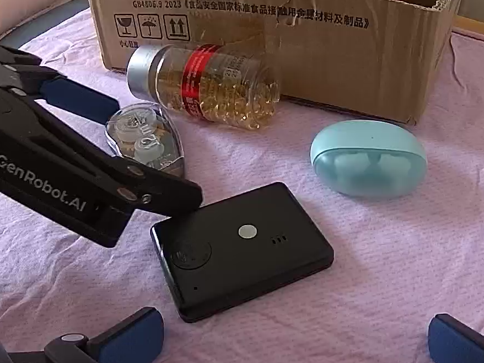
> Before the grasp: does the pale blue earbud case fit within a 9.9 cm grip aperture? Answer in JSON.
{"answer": true}
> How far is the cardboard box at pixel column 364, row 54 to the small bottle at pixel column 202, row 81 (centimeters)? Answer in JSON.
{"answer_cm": 9.0}
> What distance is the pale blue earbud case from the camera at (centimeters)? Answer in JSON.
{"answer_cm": 19.1}
